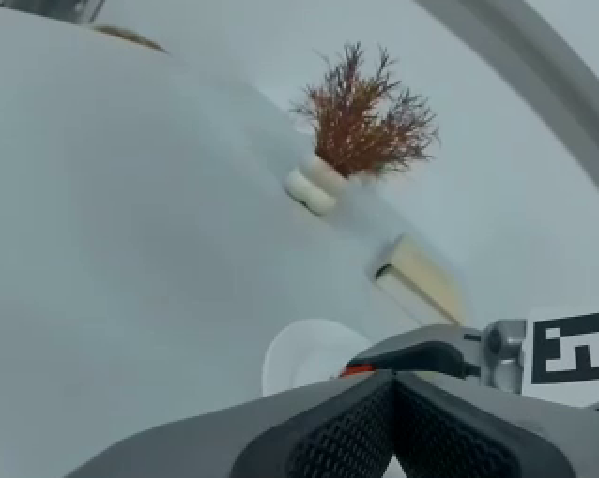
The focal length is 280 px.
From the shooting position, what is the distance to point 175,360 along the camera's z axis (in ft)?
0.570

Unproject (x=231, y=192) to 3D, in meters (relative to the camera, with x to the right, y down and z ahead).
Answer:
(-0.087, -0.059, 0.372)

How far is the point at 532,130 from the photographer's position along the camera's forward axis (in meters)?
0.654

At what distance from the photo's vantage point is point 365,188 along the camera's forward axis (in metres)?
0.893

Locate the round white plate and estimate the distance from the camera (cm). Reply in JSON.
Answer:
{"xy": [291, 360], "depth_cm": 21.3}

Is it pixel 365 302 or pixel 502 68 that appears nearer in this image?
pixel 365 302

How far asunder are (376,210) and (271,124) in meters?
0.363

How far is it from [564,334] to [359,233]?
1.415ft

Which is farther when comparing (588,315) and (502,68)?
(502,68)

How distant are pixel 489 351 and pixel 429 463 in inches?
4.91

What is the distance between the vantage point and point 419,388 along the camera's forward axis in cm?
8.6

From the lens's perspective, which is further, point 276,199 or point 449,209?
point 449,209

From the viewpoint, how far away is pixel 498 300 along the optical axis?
0.841m

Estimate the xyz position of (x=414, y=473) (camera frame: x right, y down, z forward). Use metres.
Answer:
(0.035, 0.085, 0.079)

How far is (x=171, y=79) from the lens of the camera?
0.525 metres

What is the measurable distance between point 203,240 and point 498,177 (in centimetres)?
87.2

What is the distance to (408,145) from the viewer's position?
1.399 ft

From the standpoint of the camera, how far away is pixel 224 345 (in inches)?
7.97
